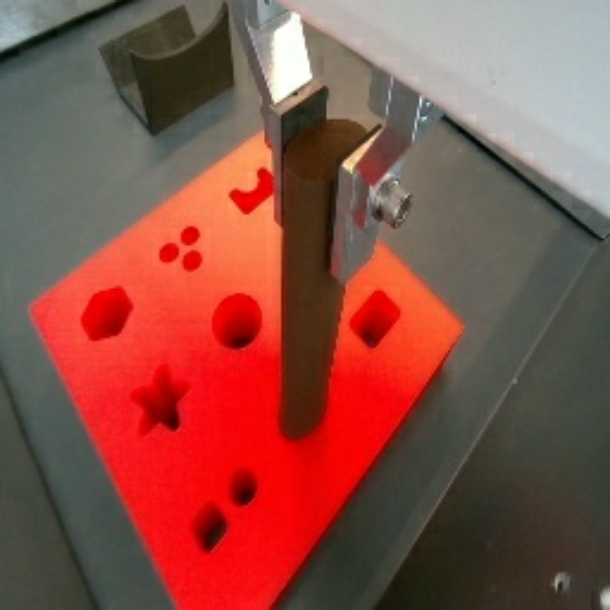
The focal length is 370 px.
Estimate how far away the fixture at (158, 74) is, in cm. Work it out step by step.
Actual size ≈ 14.6 cm
Edges: (119, 94), (230, 39)
Size in pixels = √((230 − 119)² + (94 − 39)²) = 124 px
Distance = focal length × actual size / size in pixels = 370 × 14.6 / 124 = 43.6 cm
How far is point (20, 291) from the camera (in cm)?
33.7
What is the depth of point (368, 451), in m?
0.235
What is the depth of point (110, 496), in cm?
26.6
